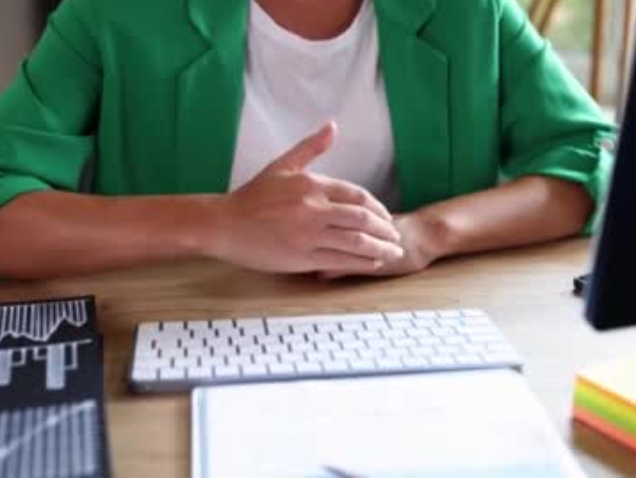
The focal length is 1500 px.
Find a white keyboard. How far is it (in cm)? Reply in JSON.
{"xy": [316, 348], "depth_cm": 102.8}
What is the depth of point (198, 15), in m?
1.364
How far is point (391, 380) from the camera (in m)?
0.982
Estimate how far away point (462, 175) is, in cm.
141.4
